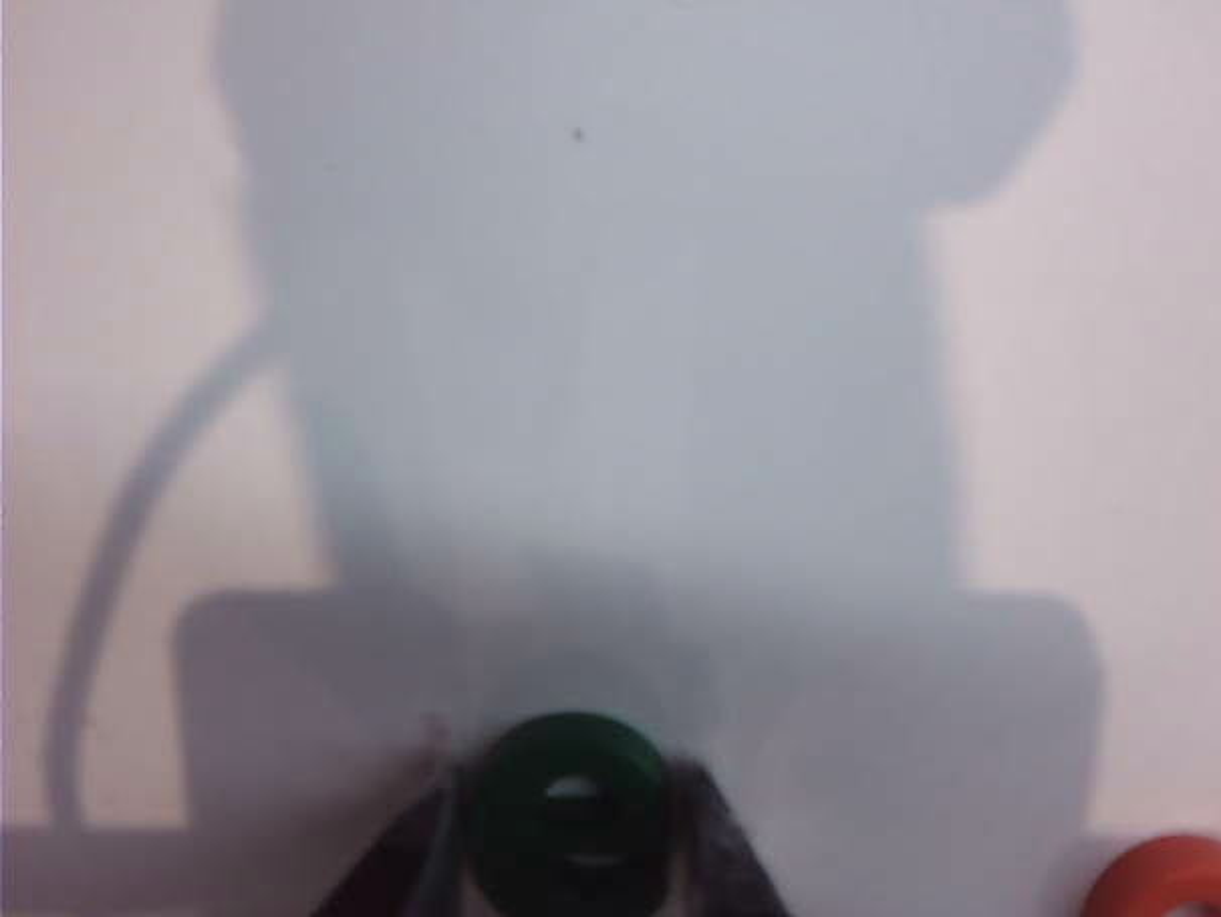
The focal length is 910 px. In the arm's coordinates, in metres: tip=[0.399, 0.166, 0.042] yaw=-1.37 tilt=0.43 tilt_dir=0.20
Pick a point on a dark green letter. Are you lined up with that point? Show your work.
Dark green letter: pixel (567, 809)
Spot straight below the gripper: (570, 787)
Offset right in the image ≈ 0.000 m
Offset up in the image ≈ -0.002 m
Image right, in the arm's axes = (cos(yaw), sin(yaw)) = (cos(-1.37), sin(-1.37)) = (0.199, -0.980)
Image up, in the arm's axes = (-sin(yaw), cos(yaw)) = (0.980, 0.199)
Move = offset right * image right + offset up * image up = 0.000 * (0.199, -0.980) + (-0.002) * (0.980, 0.199) = (-0.002, 0.000) m
Target = tip + move = (0.399, 0.166) + (-0.002, 0.000) = (0.397, 0.166) m
Distance to move = sqrt((-0.002)^2 + 0.000^2) = 0.002 m
Lined up (within 0.02 m)? 0.002 < 0.02, so yes
